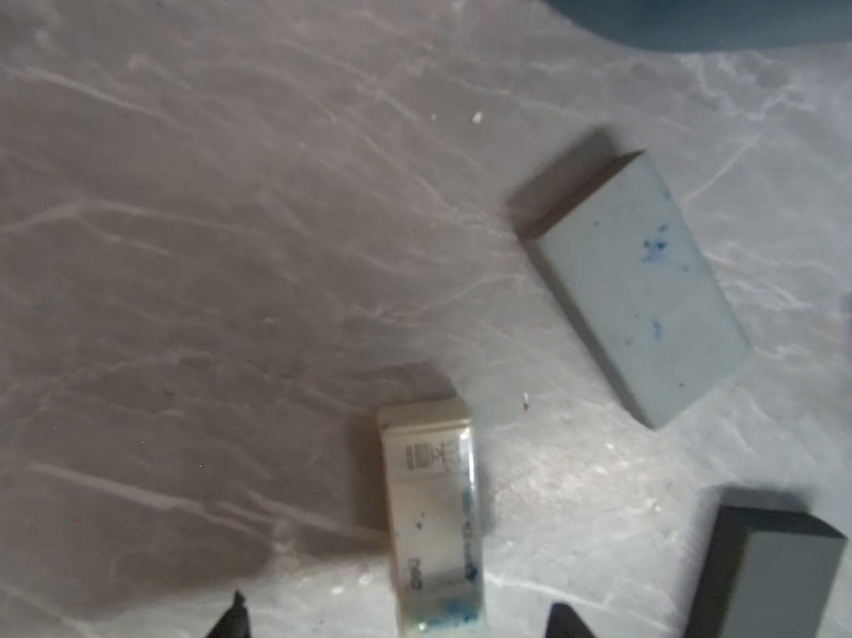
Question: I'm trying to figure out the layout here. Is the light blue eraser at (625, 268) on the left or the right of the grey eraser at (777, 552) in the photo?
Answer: Left.

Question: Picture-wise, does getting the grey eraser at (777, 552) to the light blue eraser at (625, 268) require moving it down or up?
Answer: Up.

